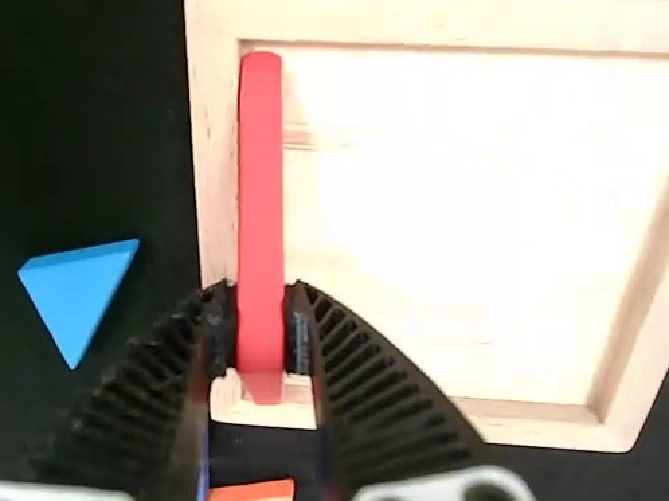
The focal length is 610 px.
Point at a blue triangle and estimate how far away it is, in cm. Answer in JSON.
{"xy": [71, 286], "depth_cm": 16.3}
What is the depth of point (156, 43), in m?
0.139
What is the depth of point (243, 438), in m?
0.201
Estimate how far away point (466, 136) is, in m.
0.147
